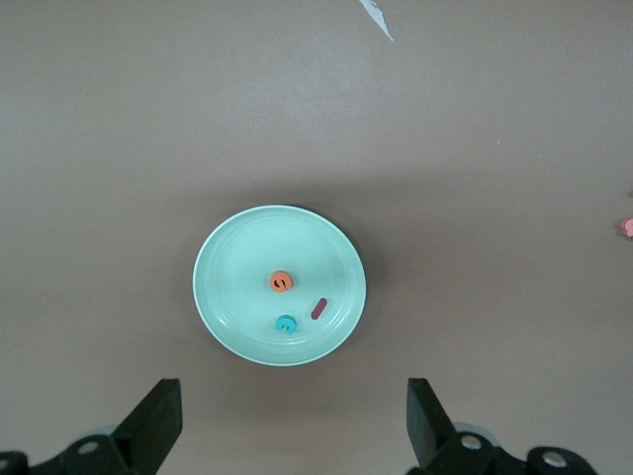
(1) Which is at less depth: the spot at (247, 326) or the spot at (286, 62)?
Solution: spot at (286, 62)
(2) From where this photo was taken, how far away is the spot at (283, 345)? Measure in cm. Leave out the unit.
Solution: 47.0
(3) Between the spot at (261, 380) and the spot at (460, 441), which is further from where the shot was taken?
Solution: spot at (261, 380)
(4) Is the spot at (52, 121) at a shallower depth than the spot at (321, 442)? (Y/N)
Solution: Y
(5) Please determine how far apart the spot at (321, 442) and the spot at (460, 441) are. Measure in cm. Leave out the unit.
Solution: 47.5
